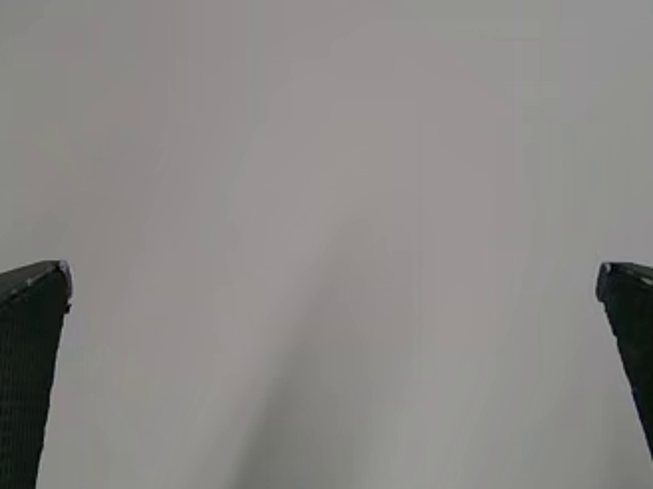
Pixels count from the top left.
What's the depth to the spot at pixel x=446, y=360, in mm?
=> About 179 mm.
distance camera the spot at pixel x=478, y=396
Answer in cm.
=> The spot at pixel x=478, y=396 sits about 17.2 cm away.
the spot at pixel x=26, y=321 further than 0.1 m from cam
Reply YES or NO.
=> NO
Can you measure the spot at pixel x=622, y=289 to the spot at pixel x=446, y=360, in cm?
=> Somewhere around 8.0 cm.
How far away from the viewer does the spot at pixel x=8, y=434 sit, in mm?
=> The camera is 77 mm from the spot at pixel x=8, y=434.
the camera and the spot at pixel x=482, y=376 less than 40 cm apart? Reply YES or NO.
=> YES
